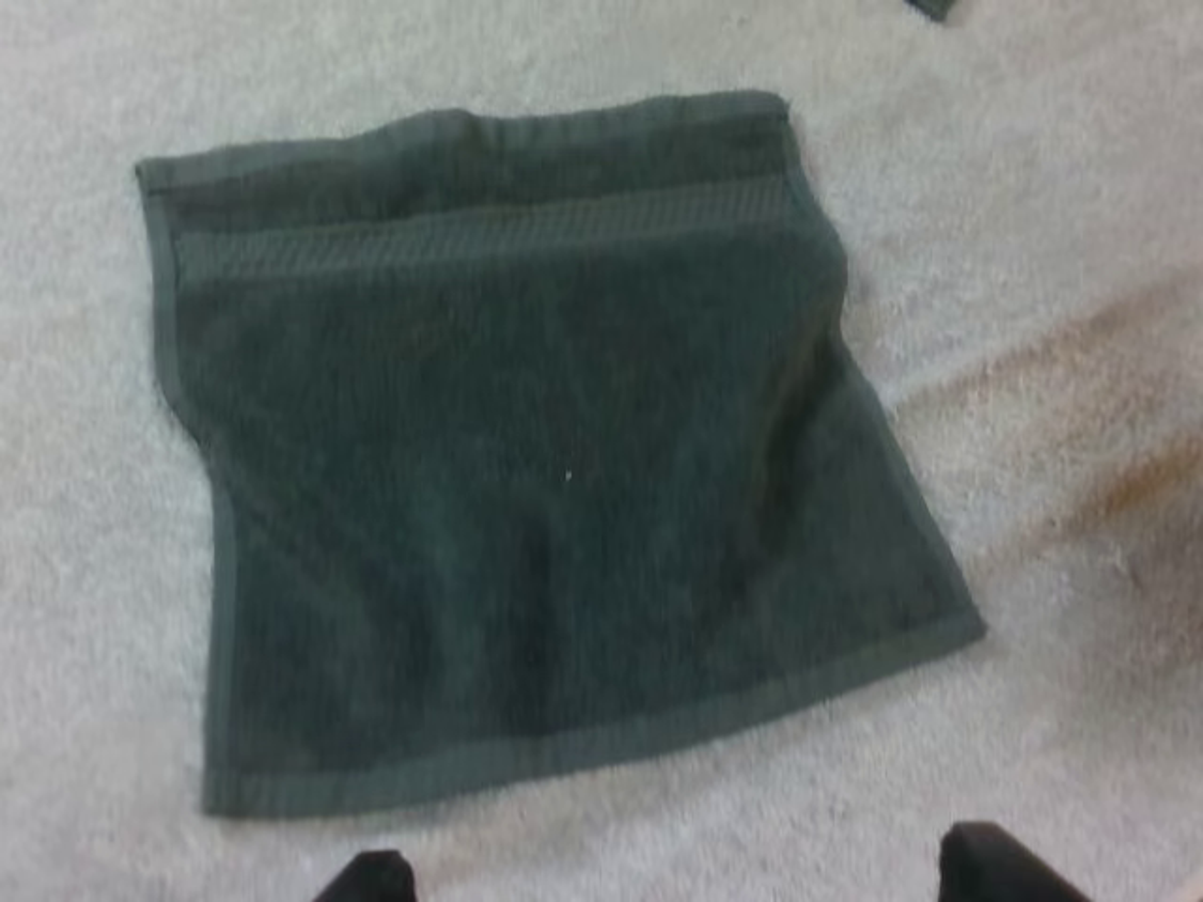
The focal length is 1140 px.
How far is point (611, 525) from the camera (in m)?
0.42
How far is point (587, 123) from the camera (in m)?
0.49
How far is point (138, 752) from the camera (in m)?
0.36
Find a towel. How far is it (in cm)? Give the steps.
Pixel: (566, 497)
Edge pixels: (214, 493), (864, 383)
Size in the image = √((864 - 214)² + (493 - 383)²) = 659 px
True size ≈ 24.8 cm
Depth = focal length · true size / size in the image = 1140 · 24.8 / 659 = 42.9 cm
